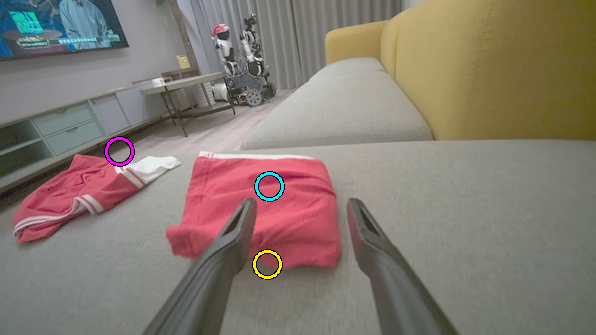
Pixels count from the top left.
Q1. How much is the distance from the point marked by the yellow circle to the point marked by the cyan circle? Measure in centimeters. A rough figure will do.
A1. 8 centimeters.

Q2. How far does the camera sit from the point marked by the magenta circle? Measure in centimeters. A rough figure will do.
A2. 207 centimeters.

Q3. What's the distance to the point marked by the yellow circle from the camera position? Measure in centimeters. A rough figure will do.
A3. 20 centimeters.

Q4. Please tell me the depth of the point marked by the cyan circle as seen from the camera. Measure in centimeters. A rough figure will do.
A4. 24 centimeters.

